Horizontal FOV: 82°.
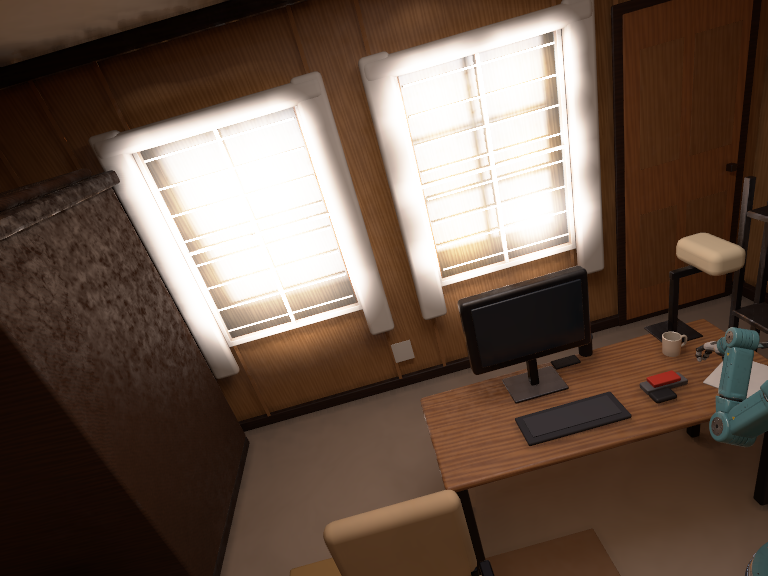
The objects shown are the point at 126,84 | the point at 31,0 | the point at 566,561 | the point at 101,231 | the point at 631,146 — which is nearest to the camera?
the point at 31,0

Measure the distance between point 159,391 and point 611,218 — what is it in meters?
3.121

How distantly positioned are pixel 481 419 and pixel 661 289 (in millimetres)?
2226

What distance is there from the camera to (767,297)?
3.201 meters

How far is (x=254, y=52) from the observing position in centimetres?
245.6

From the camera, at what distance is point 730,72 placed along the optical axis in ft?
8.935

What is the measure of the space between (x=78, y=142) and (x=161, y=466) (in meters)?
1.891

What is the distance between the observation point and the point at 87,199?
2.246 meters

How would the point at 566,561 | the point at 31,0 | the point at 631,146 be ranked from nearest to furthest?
the point at 31,0
the point at 566,561
the point at 631,146

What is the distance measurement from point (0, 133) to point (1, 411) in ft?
5.601

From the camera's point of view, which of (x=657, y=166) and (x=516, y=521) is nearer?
(x=516, y=521)

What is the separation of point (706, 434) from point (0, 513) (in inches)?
139.15

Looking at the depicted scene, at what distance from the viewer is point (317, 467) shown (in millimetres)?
2994

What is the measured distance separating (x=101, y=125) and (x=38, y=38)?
0.576 metres

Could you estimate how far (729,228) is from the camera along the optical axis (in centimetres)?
319.5

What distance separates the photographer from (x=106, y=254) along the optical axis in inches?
89.37

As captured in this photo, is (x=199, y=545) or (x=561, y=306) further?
(x=199, y=545)

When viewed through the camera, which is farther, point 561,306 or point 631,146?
point 631,146

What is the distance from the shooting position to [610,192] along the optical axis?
304.4cm

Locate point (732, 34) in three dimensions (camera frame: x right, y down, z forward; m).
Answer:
(2.087, -1.518, 2.631)

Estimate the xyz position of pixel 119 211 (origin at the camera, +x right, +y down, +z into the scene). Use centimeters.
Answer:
(-150.6, -43.6, 250.2)

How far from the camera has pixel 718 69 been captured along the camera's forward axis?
2.708 metres

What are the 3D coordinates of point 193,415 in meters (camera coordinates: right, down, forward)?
(-1.158, 0.775, 2.671)
